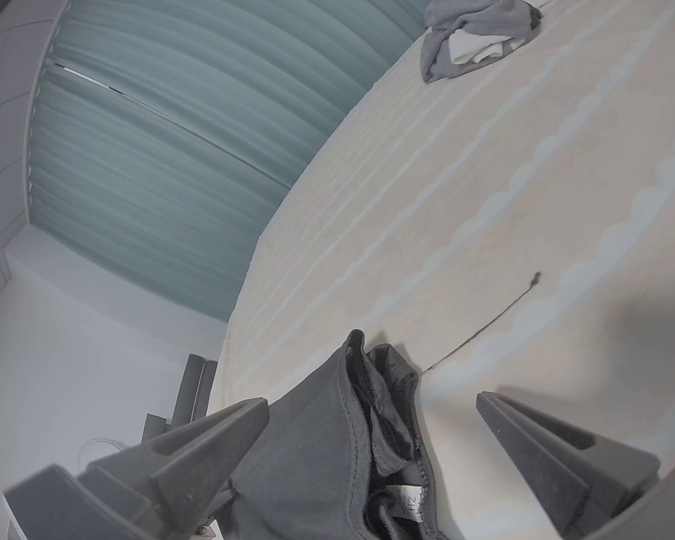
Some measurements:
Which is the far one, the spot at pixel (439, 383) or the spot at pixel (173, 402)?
the spot at pixel (173, 402)
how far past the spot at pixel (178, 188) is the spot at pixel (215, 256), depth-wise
38.0 cm
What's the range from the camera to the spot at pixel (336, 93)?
114.9 cm
